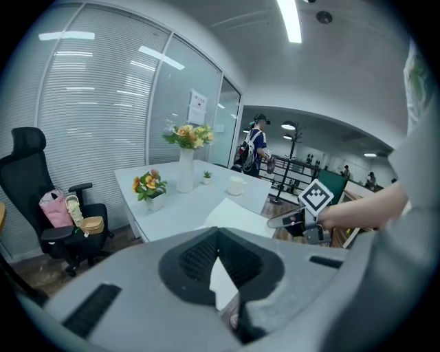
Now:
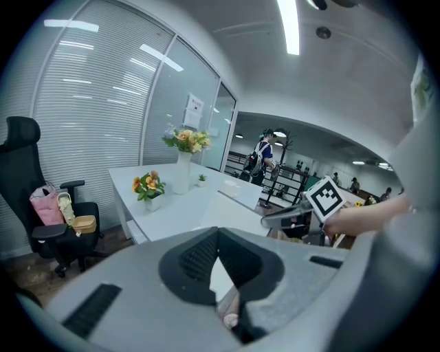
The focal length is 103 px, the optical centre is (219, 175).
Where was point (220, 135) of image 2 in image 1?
[226, 131]
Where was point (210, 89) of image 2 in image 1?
[212, 84]
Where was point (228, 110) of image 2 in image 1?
[233, 104]
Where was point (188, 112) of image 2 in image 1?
[192, 109]
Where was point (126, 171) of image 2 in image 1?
[129, 172]
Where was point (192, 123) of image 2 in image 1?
[197, 120]
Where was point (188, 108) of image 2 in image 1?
[191, 105]
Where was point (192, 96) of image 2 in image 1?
[195, 93]
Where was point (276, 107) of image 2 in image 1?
[282, 99]
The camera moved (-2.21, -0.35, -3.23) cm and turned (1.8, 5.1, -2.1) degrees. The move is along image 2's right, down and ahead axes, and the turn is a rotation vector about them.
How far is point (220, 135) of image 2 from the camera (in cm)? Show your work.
Same point in image 1: (226, 131)
Lens distortion: small
Without the rotation = (226, 131) rotated by (-1.8, -5.1, 2.1) degrees = (218, 135)
Parallax in x = 218 - 220 = -2 px, too small to triangulate
Depth by eye ~ 227.2 cm
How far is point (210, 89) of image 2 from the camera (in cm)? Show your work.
Same point in image 1: (212, 84)
Lens distortion: too large to triangulate
Depth by eye ~ 142.5 cm
